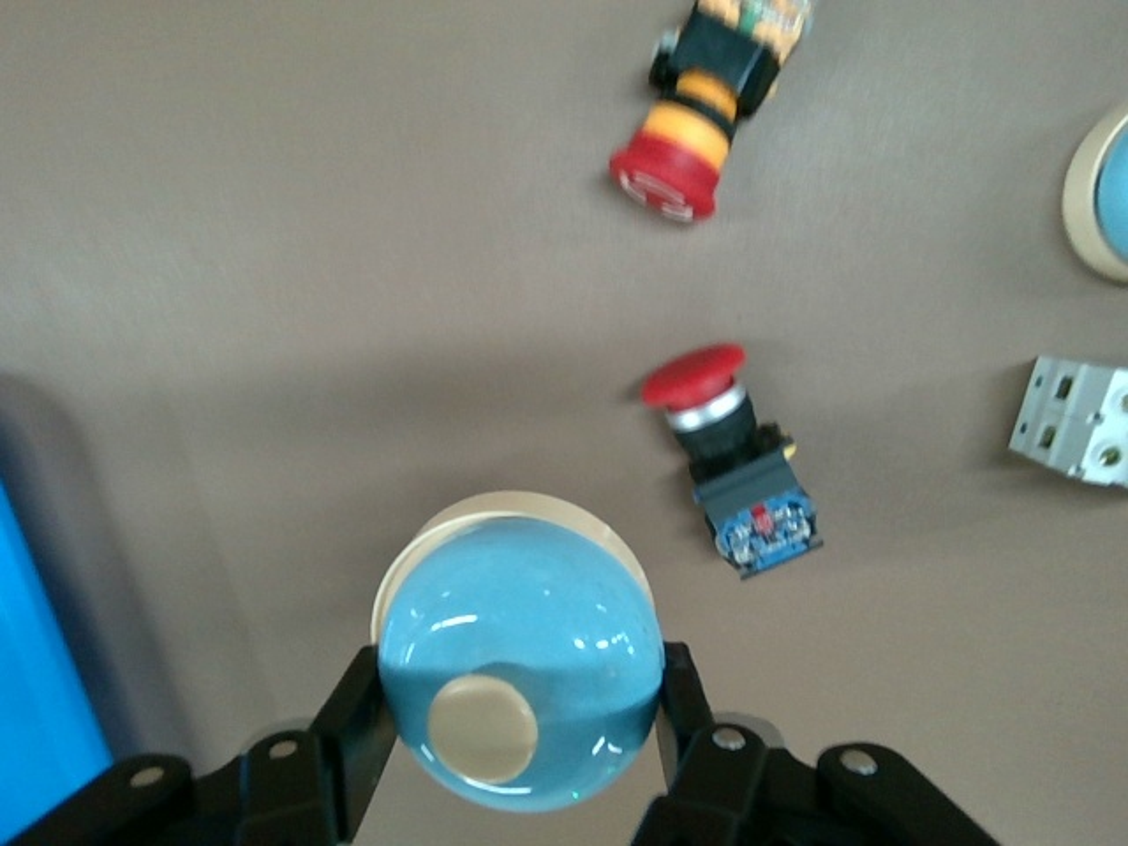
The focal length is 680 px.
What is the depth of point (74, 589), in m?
0.288
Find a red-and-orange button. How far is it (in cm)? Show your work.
Position in the image: (705, 104)
Edges: (653, 65), (752, 116)
Apparent size = √((752 − 653)² + (116 − 65)²) = 111 px
Actual size ≈ 3.6 cm
Depth = focal length × actual size / apparent size = 680 × 3.6 / 111 = 22.1 cm
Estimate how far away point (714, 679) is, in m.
0.281
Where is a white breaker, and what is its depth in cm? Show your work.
Position in the image: (1076, 420)
Edges: (1066, 477), (1083, 362)
Apparent size = √((1083 − 1066)² + (477 − 362)²) = 116 px
Actual size ≈ 3.8 cm
Depth = focal length × actual size / apparent size = 680 × 3.8 / 116 = 22.3 cm
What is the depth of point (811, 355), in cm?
25.1
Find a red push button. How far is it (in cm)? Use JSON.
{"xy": [730, 460], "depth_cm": 23.4}
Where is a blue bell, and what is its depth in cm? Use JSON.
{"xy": [519, 649], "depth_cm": 12.0}
